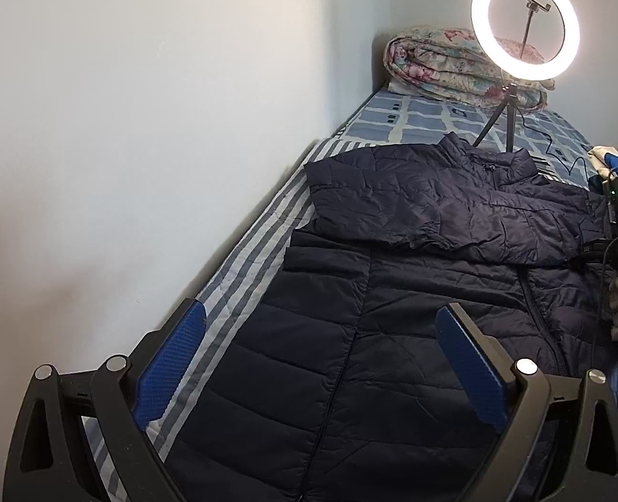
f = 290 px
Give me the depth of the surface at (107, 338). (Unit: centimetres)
Depth: 23.7cm.
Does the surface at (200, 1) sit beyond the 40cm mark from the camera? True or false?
False
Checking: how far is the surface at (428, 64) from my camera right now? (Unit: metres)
Looks like 0.879m.
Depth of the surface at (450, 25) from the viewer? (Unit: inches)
The surface at (450, 25) sits about 41.0in away.
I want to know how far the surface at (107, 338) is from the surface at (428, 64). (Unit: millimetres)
Best guess: 1211mm.
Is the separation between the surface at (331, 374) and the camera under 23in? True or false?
True
